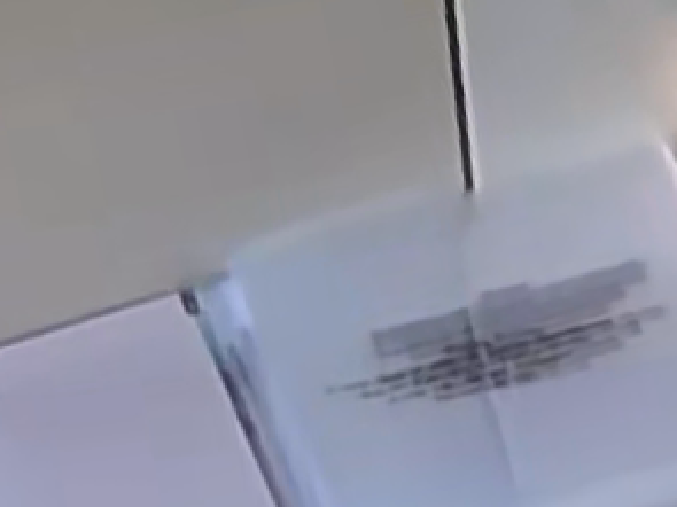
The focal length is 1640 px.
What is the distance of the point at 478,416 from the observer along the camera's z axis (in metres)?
0.612

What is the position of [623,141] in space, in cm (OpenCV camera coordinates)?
(13.1, -5.2, 74.3)

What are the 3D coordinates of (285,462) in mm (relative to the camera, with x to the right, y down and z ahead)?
(-19, 77, 605)

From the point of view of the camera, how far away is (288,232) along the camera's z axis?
0.721 m

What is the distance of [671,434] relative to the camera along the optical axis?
0.588m

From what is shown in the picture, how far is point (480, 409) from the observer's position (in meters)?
0.616

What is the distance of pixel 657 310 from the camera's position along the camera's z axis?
644mm

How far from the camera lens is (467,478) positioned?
591mm

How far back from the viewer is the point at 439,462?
597mm

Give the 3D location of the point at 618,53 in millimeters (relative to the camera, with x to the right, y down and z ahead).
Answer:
(137, -98, 795)

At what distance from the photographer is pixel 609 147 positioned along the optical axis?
74.0 cm

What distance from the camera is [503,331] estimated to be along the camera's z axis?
0.650m
